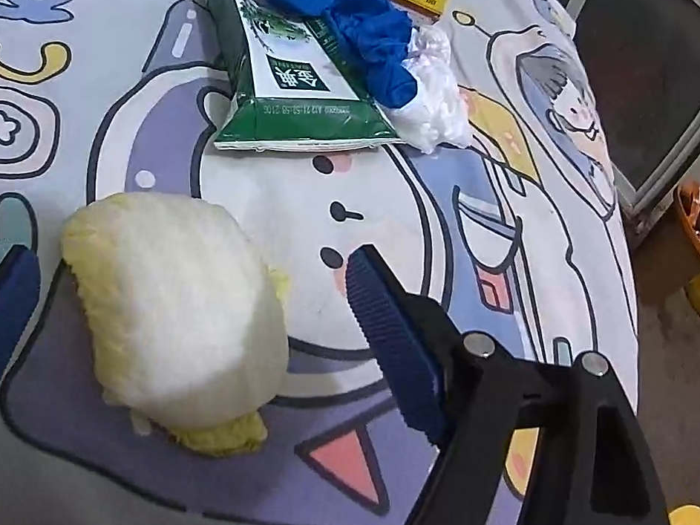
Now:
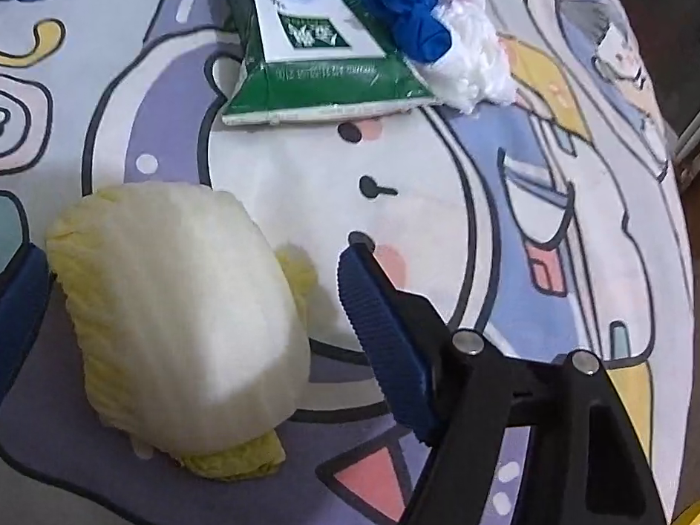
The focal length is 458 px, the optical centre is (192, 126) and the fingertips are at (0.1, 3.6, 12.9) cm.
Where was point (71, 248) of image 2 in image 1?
[86, 244]
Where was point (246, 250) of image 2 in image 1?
[241, 256]
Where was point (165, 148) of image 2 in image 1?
[161, 166]
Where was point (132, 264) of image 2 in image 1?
[143, 260]
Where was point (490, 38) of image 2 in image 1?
[451, 89]
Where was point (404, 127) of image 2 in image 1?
[371, 162]
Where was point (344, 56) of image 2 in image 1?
[323, 97]
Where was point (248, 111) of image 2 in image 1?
[237, 139]
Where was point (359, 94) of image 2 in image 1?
[334, 131]
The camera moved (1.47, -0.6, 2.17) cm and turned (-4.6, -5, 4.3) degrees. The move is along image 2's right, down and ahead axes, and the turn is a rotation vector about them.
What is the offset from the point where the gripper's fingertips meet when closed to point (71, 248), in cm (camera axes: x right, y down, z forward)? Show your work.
Same point in image 1: (86, 244)
Lens distortion: small
Corrected for the turn = (86, 244) rotated by (4.6, 5, -4.3) degrees = (136, 210)
Disparity in x = 136 − 71 = 65 px
Pixels from centre = 136 − 192 = -56 px
Depth = (focal length × move right − pixels from centre × move ahead) ÷ disparity = (458 × 1.47 − (-56) × 2.17) ÷ 65 = (673.26 − (-121.52)) ÷ 65 = 794.78 ÷ 65 = 12.2 cm
Right of the camera ≈ -3.4 cm
Down from the camera ≈ 3.4 cm
Offset = (right, down, depth) − fingertips = (-3.4, 3.4, 12.2) − (0.1, 3.6, 12.9) = (-3.5, -0.2, -0.7) cm
Between the fingers? maybe
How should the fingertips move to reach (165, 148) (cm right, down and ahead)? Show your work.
Same point in image 1: (161, 166)
Lens distortion: small
Corrected for the turn = (161, 166) rotated by (4.6, 5, -4.3) degrees = (203, 130)
Disparity in x = 203 − 165 = 38 px
Pixels from centre = 203 − 192 = 11 px
Depth = (focal length × move right − pixels from centre × move ahead) ÷ disparity = (458 × 1.47 − 11 × 2.17) ÷ 38 = (673.26 − 23.87) ÷ 38 = 649.39 ÷ 38 = 17.1 cm
Right of the camera = (x − centre x) × depth ÷ focal length = (165 − 192) × 17.1 ÷ 458 = -1.0 cm
Down from the camera = (y − centre y) × depth ÷ focal length = (148 − 126) × 17.1 ÷ 458 = 0.8 cm
Offset = (right, down, depth) − fingertips = (-1.0, 0.8, 17.1) − (0.1, 3.6, 12.9) = (-1.1, -2.8, 4.2) cm
Between the fingers? no
